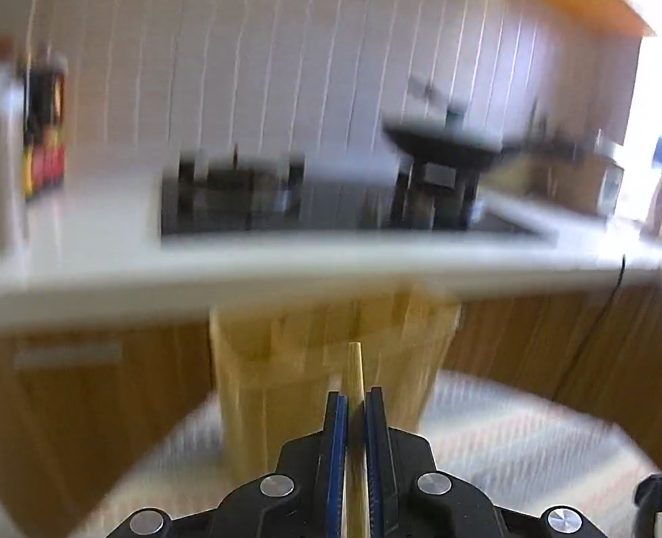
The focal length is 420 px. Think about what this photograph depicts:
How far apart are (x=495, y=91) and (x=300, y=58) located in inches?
24.02

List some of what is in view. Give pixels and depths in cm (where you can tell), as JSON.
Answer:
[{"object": "yellow wicker basket", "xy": [317, 354]}, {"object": "stove", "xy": [289, 198], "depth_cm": 70.7}, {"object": "white kitchen counter", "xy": [236, 273], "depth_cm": 42.5}]

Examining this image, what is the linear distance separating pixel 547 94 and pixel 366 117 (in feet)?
2.27

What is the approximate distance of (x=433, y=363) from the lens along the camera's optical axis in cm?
31.9

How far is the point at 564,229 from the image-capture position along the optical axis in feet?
2.85

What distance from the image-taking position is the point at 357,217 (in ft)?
2.16

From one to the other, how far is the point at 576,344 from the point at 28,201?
1119mm

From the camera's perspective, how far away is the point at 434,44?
994mm

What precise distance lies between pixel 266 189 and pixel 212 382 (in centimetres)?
33.5

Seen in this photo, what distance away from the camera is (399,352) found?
283 mm

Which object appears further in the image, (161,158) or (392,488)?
(161,158)

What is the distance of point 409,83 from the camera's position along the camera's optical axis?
3.360 ft

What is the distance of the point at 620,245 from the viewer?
2.816ft

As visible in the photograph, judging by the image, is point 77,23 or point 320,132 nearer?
point 77,23

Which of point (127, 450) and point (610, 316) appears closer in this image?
point (127, 450)

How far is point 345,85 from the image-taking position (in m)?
0.97

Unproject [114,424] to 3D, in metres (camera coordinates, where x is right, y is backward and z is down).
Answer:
(-0.279, -0.452, 0.191)

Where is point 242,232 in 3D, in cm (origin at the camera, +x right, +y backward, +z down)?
(-11.4, -52.7, -4.7)
